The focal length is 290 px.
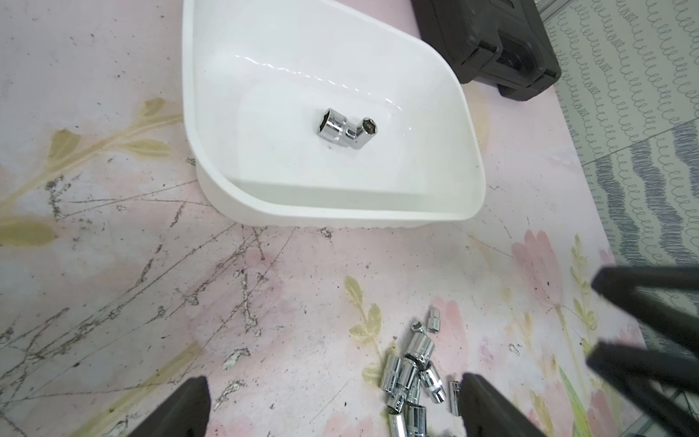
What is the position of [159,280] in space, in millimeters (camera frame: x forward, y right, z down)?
(177, -120, 37)

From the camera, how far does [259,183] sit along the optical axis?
0.23 meters

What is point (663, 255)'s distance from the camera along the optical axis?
561 mm

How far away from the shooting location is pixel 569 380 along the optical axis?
370 mm

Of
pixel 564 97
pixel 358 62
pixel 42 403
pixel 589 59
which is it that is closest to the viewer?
pixel 42 403

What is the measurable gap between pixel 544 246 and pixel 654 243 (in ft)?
1.03

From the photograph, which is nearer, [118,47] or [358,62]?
[118,47]

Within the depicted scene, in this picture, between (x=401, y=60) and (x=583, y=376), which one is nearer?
(x=401, y=60)

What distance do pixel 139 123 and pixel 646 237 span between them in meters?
0.80

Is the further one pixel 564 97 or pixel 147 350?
pixel 564 97

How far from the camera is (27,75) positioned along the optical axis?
0.17 meters

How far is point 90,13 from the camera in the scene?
0.660 ft

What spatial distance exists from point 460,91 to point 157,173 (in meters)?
0.27

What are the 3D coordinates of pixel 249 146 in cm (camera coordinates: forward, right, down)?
(23.4, -8.2, -5.4)

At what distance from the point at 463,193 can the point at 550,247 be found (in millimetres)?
250

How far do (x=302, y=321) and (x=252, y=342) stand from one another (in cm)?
3.9

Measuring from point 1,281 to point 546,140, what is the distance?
68.5cm

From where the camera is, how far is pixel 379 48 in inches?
11.04

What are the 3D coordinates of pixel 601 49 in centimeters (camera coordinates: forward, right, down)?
(62.6, 50.4, -31.7)

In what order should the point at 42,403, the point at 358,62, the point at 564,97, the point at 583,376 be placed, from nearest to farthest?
the point at 42,403, the point at 358,62, the point at 583,376, the point at 564,97

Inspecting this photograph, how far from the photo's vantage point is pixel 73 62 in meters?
0.19

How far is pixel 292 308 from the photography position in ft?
0.71

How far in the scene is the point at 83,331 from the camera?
0.15 m
